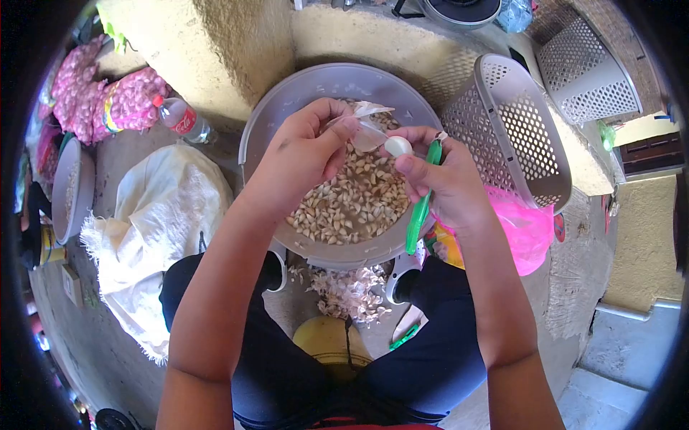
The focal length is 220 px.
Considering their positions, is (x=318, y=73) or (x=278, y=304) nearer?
(x=318, y=73)

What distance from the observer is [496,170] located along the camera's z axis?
43.2cm

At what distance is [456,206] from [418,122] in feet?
1.72

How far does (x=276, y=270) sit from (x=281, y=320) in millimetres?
209

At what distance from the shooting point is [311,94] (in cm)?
59.0

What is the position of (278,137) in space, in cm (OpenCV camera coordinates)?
(-5.9, -6.7, 15.9)

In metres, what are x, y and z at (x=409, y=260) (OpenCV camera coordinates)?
(0.171, 0.121, 0.655)

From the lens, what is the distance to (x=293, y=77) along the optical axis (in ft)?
1.59

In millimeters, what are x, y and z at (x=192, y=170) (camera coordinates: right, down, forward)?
(-365, -116, 396)

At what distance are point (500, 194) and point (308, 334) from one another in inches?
24.72

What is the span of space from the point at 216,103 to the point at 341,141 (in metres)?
0.46

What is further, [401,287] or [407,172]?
[401,287]

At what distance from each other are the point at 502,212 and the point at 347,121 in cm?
40.1

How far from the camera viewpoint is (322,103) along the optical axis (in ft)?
0.56

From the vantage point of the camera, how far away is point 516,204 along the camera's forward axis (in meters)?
0.39

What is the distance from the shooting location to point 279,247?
0.60 m

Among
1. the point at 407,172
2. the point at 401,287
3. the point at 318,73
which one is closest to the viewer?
the point at 407,172

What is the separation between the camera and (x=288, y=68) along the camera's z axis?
0.56 meters

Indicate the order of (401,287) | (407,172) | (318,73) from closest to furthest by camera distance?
(407,172)
(318,73)
(401,287)

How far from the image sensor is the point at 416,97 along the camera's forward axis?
1.792 feet

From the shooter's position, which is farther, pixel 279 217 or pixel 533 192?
pixel 533 192

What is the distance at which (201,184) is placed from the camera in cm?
41.4

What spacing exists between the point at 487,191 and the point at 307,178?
0.51m
